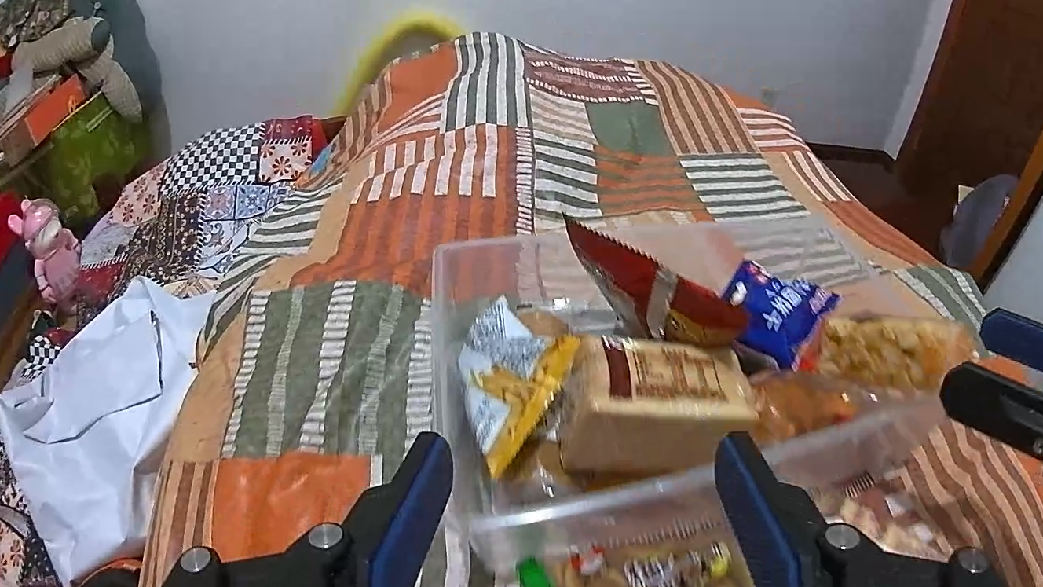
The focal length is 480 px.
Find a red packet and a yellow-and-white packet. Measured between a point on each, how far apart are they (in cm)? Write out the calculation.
Red packet: pixel (649, 288), depth ≈ 19.8 cm
Yellow-and-white packet: pixel (507, 383), depth ≈ 19.9 cm
Difference in the image plane ≈ 7.1 cm
Depth difference = 19.9 - 19.8 = 0.1 cm
Straight-line distance = sqrt(difference in the image plane^2 + depth difference^2) = sqrt(7.1^2 + 0.1^2) = 7.1 cm
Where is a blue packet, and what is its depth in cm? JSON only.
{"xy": [790, 304], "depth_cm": 25.1}
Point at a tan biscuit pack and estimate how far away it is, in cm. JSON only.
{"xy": [656, 398], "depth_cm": 17.5}
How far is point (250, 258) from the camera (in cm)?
35.4
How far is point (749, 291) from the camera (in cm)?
26.3
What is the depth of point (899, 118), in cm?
184.1
